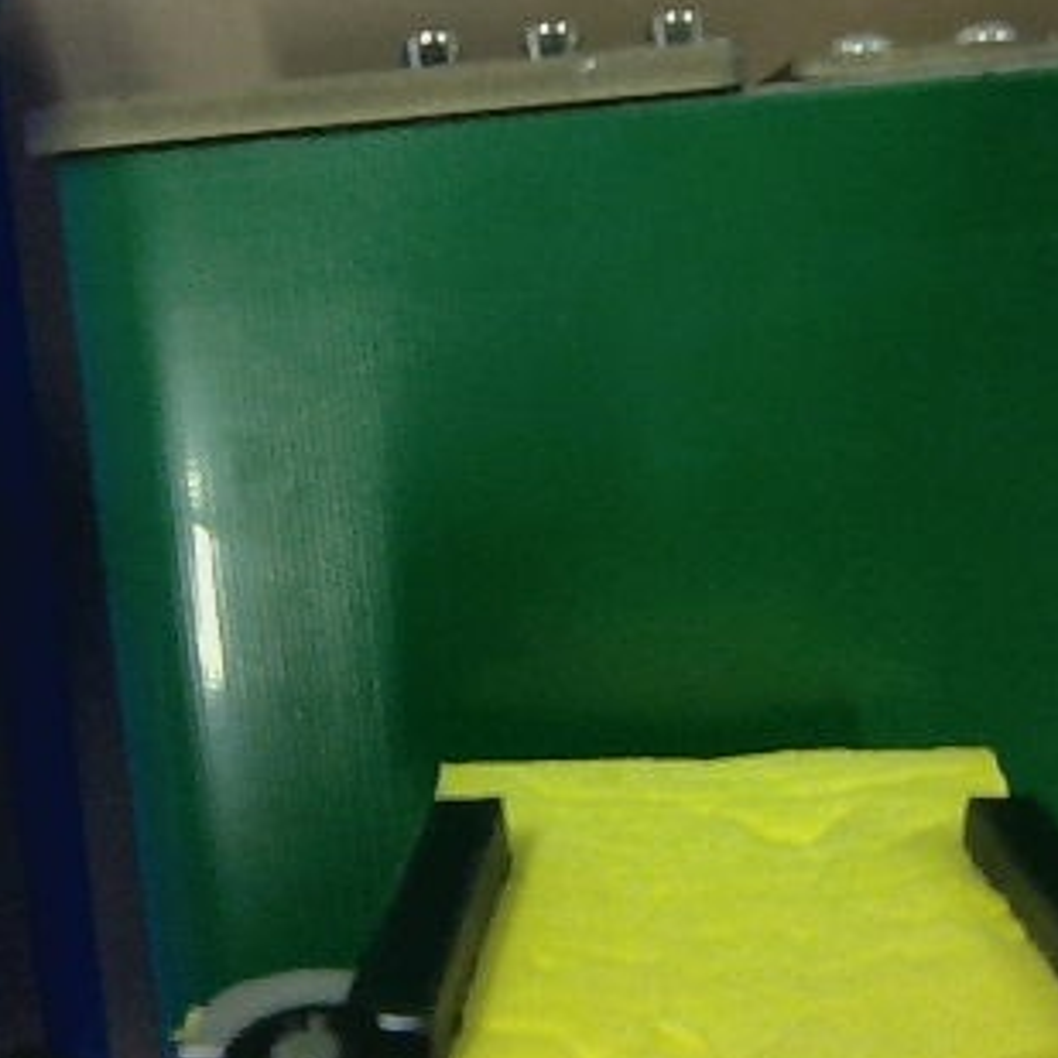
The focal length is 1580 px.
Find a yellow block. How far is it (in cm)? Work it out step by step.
Position in the image: (748, 946)
Opposite edges: (487, 943), (1028, 943)
Size in the image = 1028 - 487 = 541 px
Physical size ≈ 4.6 cm
Distance = focal length * physical size / size in the image = 1580 * 4.6 / 541 = 13.4 cm
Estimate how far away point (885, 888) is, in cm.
14.2
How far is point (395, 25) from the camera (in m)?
0.242
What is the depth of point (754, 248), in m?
0.175
